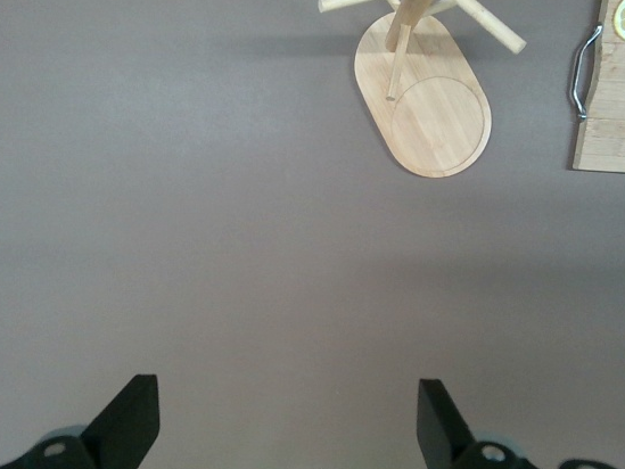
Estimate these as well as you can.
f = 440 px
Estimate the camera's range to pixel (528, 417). ~65.3cm
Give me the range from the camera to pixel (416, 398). ~65.8cm
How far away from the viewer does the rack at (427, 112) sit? ~56.7cm
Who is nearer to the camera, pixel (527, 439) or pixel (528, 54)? pixel (528, 54)
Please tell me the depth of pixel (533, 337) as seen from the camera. ~62.8cm
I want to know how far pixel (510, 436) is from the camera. ~66.1cm
